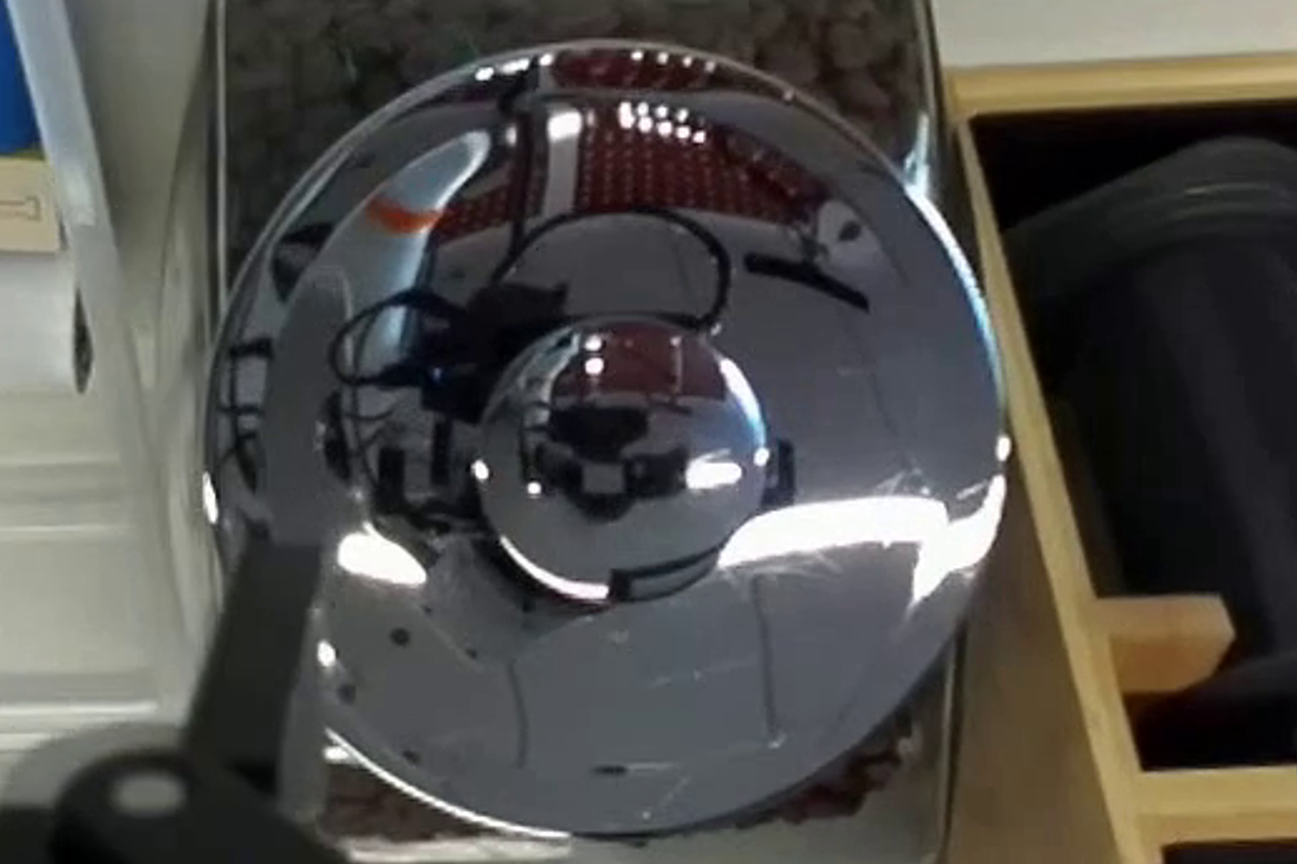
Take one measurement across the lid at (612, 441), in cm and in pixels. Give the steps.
Physical size ≈ 12.7 cm
Edges: (419, 89), (800, 783)
Size in pixels = sqrt((800 - 419)^2 + (783 - 89)^2) = 792 px
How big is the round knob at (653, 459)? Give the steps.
Physical size ≈ 4.5 cm
Edges: (481, 459), (769, 459)
Size in pixels = 769 - 481 = 288 px
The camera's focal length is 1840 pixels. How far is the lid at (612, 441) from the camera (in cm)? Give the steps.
Depth = focal length * physical size / size in pixels = 1840 * 12.7 / 792 = 29.5 cm
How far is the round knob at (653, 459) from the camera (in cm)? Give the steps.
Depth = focal length * physical size / size in pixels = 1840 * 4.5 / 288 = 28.8 cm
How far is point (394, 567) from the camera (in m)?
0.291
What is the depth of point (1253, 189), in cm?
41.7
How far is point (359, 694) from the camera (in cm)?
29.4
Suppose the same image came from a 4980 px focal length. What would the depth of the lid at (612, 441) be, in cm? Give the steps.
Depth = focal length * physical size / size in pixels = 4980 * 12.7 / 792 = 79.9 cm
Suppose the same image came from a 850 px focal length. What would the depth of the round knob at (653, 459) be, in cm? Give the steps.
Depth = focal length * physical size / size in pixels = 850 * 4.5 / 288 = 13.3 cm
